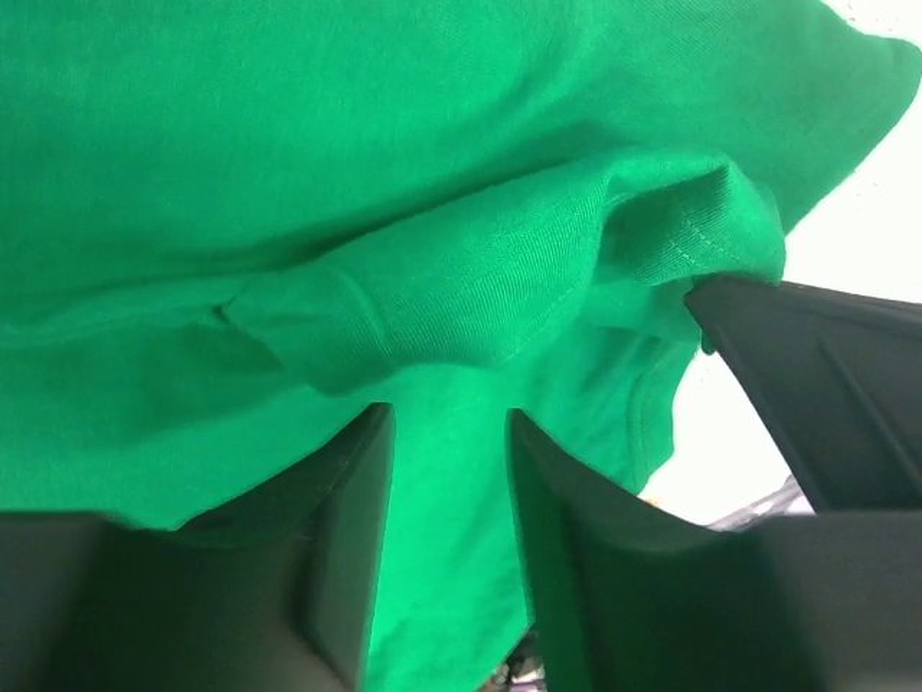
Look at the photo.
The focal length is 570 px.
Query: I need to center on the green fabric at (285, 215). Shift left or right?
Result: left
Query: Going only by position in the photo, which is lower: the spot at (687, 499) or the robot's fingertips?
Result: the spot at (687, 499)
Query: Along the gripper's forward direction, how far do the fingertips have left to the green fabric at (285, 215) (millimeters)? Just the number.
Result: 19
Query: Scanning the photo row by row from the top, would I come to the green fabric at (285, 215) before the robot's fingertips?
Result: yes
